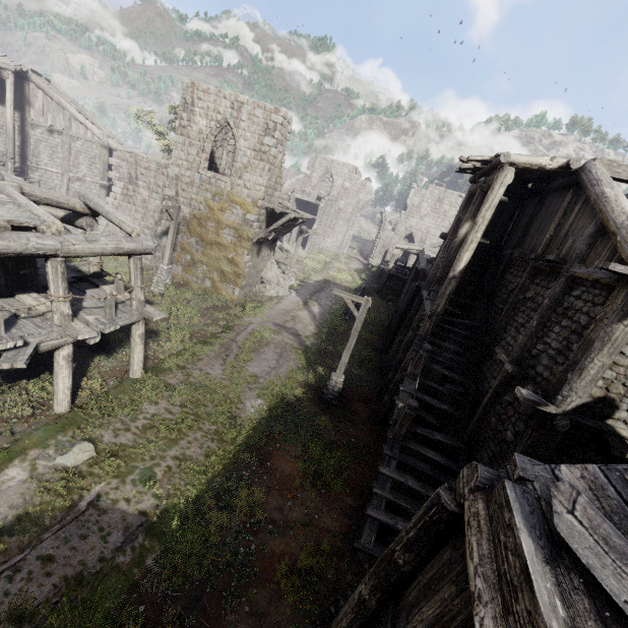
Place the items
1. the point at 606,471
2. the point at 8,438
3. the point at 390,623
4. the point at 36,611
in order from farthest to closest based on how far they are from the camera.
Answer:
the point at 8,438, the point at 36,611, the point at 390,623, the point at 606,471

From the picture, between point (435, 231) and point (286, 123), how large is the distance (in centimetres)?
2674

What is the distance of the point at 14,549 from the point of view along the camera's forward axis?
20.0 ft

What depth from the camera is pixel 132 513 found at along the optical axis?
24.0 ft

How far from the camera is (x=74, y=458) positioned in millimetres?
7885

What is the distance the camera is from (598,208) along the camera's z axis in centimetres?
808

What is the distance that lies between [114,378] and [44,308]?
3461 mm

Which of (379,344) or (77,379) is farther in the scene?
(379,344)

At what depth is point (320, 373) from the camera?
15.8 metres

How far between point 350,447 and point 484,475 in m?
8.18

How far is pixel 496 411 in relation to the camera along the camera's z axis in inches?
350

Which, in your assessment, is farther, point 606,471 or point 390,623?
point 390,623

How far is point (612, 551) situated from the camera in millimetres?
2651

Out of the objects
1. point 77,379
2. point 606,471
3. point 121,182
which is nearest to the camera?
point 606,471

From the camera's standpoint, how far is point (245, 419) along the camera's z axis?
11312mm

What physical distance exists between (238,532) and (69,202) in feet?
35.4

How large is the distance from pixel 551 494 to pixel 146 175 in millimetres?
24602

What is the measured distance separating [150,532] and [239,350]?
8828 millimetres

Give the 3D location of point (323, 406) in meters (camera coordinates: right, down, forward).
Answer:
(0.39, 3.85, 13.57)

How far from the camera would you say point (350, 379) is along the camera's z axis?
16.1m

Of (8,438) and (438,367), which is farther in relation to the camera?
(438,367)

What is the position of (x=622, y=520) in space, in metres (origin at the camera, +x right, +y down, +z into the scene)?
(2.83, 1.90, 3.05)

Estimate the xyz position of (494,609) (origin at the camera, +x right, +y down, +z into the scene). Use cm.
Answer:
(152, 249, 280)
